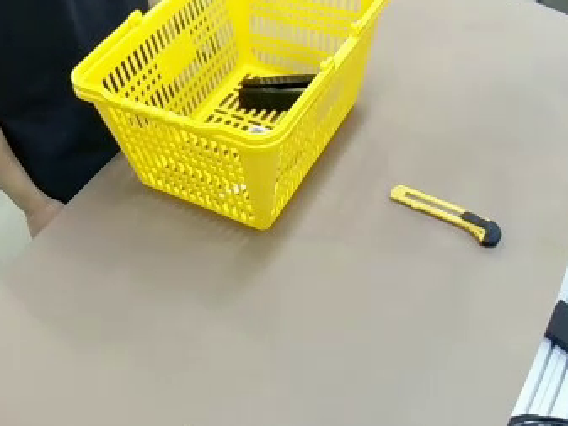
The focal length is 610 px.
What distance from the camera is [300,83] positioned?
2.813ft

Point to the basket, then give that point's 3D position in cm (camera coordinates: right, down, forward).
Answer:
[235,54], at (-6.9, -23.9, 89.6)

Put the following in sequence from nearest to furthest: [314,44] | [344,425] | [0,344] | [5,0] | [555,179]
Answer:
[344,425] → [0,344] → [5,0] → [555,179] → [314,44]

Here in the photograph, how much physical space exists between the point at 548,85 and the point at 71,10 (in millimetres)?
729

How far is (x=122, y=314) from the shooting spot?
661 millimetres

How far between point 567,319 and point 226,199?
50.6cm

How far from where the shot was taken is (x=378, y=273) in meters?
0.692

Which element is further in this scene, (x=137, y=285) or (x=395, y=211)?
(x=395, y=211)

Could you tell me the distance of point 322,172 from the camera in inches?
31.17

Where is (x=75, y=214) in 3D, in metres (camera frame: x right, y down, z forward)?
(-0.268, -0.002, 0.756)

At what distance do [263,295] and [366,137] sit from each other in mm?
286

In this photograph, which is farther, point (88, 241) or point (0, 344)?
point (88, 241)

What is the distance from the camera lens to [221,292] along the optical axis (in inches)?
26.66

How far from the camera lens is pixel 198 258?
70.7cm

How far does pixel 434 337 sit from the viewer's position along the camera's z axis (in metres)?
0.638

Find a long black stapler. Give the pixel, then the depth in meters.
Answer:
[275, 88], 0.851 meters

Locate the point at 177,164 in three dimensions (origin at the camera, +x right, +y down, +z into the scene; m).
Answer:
(-0.118, -0.056, 0.676)

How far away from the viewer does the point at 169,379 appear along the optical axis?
1.999 ft

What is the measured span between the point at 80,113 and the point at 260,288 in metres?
0.422
